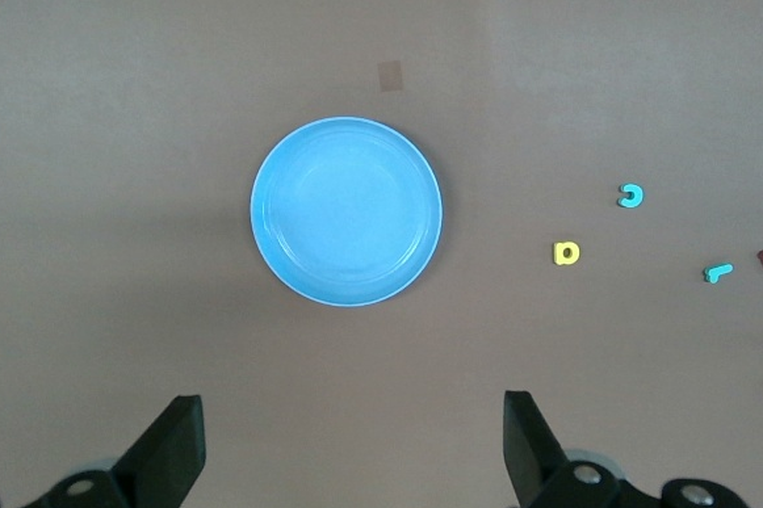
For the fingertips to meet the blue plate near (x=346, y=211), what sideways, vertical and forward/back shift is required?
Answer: 36mm left, 30mm up and 384mm forward
